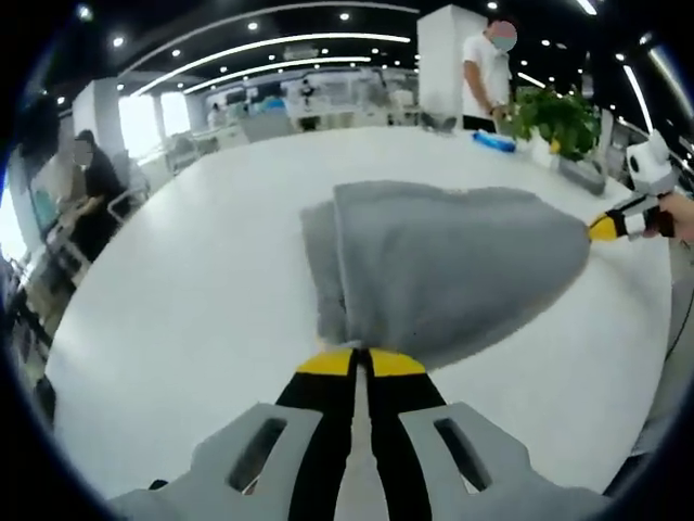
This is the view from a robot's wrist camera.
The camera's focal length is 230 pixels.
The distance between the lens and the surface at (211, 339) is 14.5 cm.
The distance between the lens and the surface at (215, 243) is 25.4 cm.
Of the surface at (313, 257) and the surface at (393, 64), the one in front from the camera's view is the surface at (313, 257).
